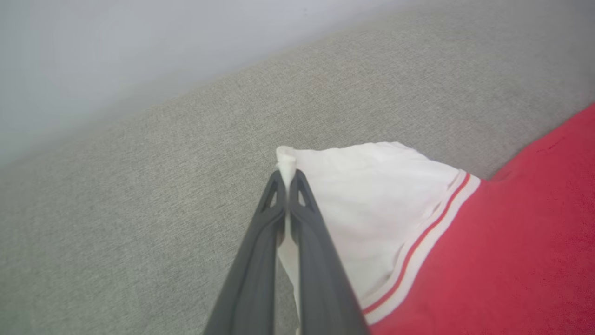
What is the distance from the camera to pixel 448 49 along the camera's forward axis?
0.871 ft

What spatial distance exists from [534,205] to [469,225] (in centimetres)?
6.2

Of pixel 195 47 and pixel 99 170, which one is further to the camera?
pixel 195 47

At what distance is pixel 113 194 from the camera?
19.3 cm

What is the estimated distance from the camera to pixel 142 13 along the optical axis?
0.281 m

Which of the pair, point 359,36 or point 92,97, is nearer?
point 359,36

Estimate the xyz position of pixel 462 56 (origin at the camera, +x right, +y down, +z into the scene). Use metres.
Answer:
(0.193, -0.120, 0.259)

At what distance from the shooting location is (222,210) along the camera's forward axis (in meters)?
0.182

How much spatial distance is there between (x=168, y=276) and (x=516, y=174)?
11.27 inches

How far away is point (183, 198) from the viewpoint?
0.617 ft

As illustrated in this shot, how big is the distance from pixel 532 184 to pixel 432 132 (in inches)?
3.50

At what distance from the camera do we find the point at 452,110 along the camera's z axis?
221 mm

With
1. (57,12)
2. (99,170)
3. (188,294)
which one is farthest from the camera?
(57,12)

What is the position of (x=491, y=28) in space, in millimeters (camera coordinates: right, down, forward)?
(255, -172, 286)

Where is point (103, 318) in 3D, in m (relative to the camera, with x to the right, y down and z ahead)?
(-0.134, 0.110, 0.148)

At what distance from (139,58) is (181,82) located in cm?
6.8

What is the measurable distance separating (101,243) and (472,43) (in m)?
0.434

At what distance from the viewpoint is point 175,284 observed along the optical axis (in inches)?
6.21

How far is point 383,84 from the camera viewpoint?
24.0 centimetres

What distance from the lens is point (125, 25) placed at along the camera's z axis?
0.281m

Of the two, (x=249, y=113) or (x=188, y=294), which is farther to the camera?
(x=249, y=113)

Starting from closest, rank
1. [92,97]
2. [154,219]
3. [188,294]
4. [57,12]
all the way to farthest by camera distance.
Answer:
[188,294]
[154,219]
[57,12]
[92,97]

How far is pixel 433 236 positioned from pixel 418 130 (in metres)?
0.099
